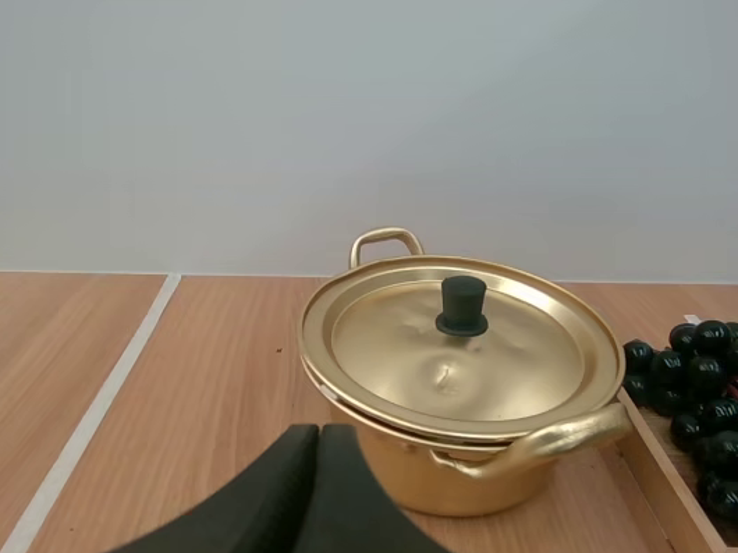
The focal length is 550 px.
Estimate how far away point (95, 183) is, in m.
0.444
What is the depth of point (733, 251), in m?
0.501
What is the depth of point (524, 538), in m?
0.267
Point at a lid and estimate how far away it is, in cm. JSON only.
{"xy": [489, 355], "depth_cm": 26.9}
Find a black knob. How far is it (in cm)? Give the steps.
Position in the image: (461, 318)
Edges: (462, 276), (462, 336)
Size in pixels = 336 - 276 = 60 px
Physical size ≈ 3.1 cm
Depth = focal length × physical size / size in pixels = 550 × 3.1 / 60 = 28.4 cm
